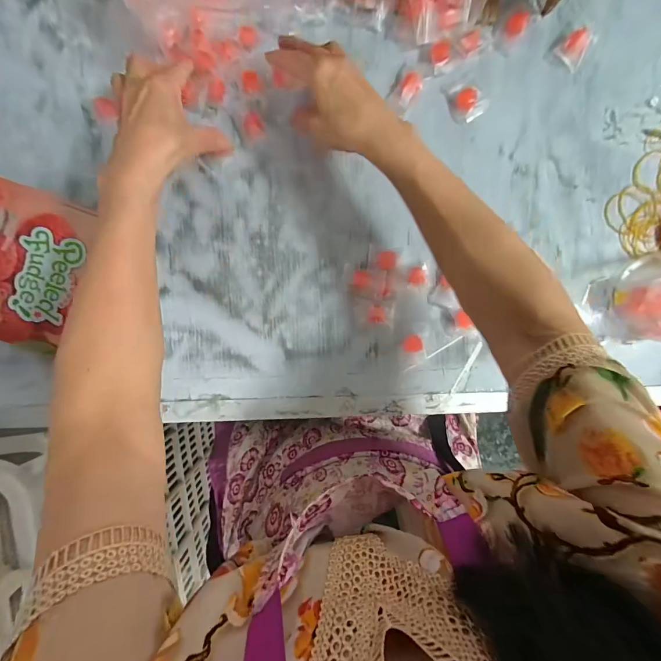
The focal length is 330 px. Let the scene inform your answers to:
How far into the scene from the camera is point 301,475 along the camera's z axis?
0.378 metres

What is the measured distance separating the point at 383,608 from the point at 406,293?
287 millimetres

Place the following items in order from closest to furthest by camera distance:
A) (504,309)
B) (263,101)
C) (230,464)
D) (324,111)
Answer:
(504,309) → (324,111) → (263,101) → (230,464)

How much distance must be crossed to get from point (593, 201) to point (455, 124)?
0.608 feet

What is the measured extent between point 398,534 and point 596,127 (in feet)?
1.580

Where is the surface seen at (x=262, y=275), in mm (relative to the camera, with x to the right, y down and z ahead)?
(-79, -64, 386)

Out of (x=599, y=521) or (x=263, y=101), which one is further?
(x=263, y=101)

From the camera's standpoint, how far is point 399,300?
386 mm

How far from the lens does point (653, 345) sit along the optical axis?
39.2 cm

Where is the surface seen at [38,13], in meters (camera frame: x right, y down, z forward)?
(-0.324, -0.352, 0.366)

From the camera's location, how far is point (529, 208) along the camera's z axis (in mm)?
386

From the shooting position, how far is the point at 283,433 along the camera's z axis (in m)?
0.474

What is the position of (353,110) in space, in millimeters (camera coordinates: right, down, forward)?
(20, -191, 286)

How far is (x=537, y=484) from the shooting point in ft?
0.706

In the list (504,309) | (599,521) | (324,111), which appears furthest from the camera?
(324,111)

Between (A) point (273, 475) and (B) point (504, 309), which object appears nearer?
(B) point (504, 309)

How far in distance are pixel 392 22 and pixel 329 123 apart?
19.6 cm

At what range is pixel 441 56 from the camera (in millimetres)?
372

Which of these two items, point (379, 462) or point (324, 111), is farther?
point (379, 462)

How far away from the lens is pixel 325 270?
38.8cm

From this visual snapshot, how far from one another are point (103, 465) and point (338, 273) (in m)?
0.280

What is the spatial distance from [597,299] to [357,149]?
13.04 inches

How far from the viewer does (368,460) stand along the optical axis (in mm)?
381
